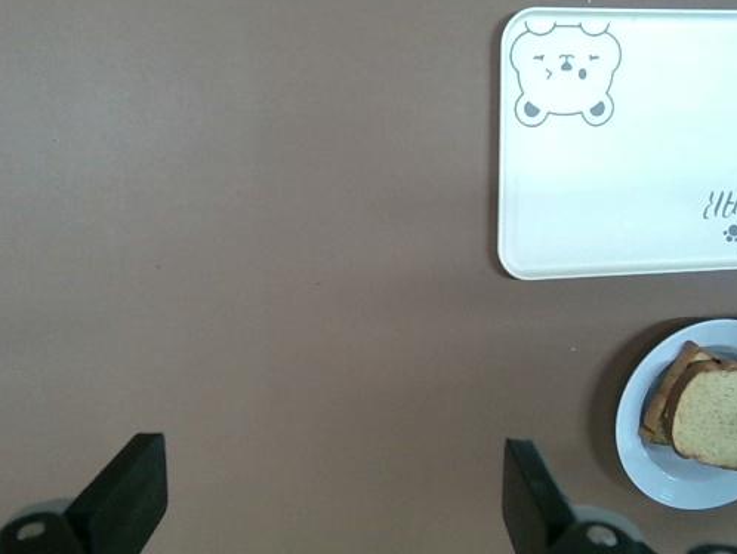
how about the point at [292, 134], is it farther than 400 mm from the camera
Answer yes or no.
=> yes
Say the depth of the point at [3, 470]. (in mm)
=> 580 mm
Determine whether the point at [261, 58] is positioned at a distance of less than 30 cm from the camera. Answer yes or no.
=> no
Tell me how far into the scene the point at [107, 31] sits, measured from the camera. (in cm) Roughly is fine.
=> 51 cm
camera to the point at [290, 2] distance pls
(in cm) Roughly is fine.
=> 52 cm
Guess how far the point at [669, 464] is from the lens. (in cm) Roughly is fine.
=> 64 cm
